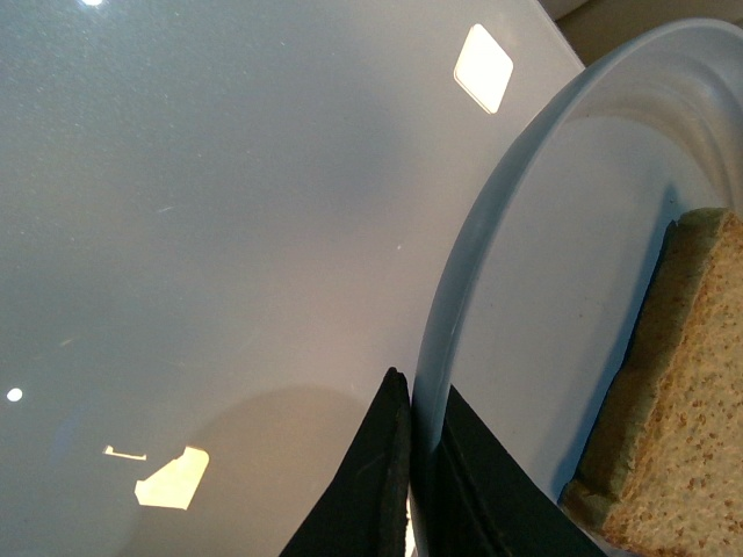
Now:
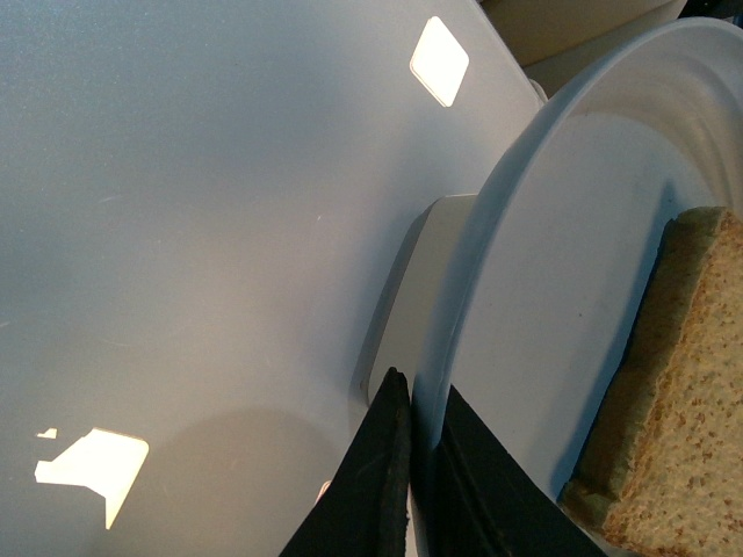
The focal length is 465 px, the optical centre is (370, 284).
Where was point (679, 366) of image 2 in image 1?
moved
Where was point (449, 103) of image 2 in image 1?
[494, 110]
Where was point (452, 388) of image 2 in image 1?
on the gripper
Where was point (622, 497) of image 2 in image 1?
moved
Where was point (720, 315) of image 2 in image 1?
moved
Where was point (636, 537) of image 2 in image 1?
moved
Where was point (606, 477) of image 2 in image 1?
on the gripper
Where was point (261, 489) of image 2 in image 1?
hidden
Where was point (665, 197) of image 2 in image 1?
moved
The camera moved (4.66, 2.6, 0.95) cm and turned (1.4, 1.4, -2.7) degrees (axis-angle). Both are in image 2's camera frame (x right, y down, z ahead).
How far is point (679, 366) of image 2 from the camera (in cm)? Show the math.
Same point in image 1: it moved, so can't triangulate
Estimated depth ≈ 14.1 cm
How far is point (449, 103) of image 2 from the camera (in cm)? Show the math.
Same point in image 1: (494, 110)
Lens distortion: small
Corrected for the turn = (494, 110) rotated by (-1.4, -1.4, 2.7) degrees = (489, 130)
Disparity in x = 489 − 449 = 40 px
Pixels from centre = 489 − 370 = 119 px
Depth = (focal length × move right − pixels from centre × move ahead) ÷ disparity = (465 × 4.66 − 119 × 0.95) ÷ 40 = (2166.9 − 113.05) ÷ 40 = 2053.85 ÷ 40 = 51.3 cm
